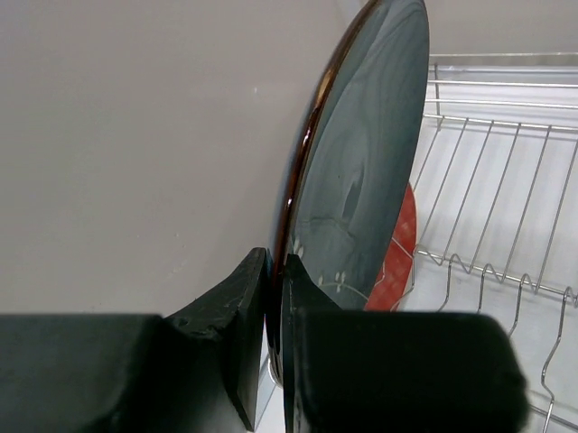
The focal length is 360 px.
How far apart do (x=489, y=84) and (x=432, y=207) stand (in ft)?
0.62

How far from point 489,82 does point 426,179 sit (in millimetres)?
166

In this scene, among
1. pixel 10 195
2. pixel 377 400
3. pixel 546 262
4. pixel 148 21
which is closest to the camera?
pixel 377 400

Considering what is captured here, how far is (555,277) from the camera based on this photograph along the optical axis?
35.6cm

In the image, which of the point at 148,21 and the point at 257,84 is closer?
the point at 148,21

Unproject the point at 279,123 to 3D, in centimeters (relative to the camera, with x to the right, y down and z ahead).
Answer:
(-1.2, -12.7, 46.6)

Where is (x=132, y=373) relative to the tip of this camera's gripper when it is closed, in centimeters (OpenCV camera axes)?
(-1.0, -0.1, -11.4)

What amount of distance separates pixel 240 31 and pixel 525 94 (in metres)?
0.37

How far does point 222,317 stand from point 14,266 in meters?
0.26

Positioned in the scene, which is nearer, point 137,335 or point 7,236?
point 137,335

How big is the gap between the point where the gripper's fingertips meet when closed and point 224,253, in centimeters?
30.2

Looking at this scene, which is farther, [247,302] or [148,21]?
[148,21]

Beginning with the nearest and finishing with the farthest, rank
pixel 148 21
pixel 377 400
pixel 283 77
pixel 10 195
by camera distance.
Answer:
pixel 377 400 → pixel 10 195 → pixel 148 21 → pixel 283 77

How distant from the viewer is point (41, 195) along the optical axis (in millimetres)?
264

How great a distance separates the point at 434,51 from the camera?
0.54 metres

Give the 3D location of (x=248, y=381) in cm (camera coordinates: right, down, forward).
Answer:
(-1.2, 4.8, 10.4)

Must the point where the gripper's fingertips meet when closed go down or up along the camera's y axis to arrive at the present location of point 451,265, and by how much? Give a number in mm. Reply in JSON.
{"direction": "down", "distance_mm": 36}

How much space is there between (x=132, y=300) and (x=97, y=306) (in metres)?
0.04

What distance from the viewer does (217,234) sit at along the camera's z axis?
423 millimetres

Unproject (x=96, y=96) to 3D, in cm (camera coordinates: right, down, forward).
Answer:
(-15.3, -9.8, 27.8)

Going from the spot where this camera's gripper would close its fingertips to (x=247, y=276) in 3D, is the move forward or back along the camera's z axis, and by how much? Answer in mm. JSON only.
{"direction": "back", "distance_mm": 38}

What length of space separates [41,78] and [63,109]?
0.02m

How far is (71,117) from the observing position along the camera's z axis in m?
0.27

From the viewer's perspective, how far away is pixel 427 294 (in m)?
0.40

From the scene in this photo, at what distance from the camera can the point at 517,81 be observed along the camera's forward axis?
46.8 cm

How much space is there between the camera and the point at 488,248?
0.39m

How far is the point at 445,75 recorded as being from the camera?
0.52 meters
